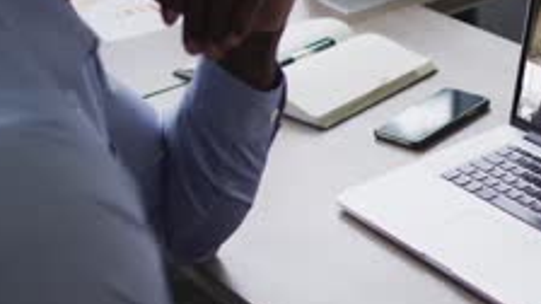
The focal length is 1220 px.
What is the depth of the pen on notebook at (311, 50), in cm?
173.0
